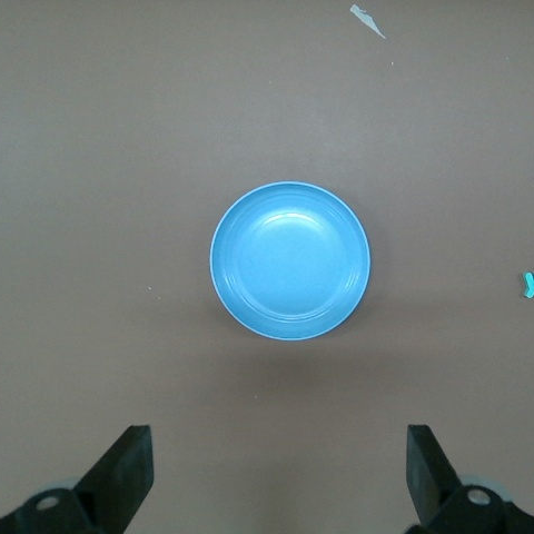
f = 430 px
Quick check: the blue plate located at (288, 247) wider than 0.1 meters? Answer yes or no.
Yes

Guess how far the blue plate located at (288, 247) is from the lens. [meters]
0.55 meters

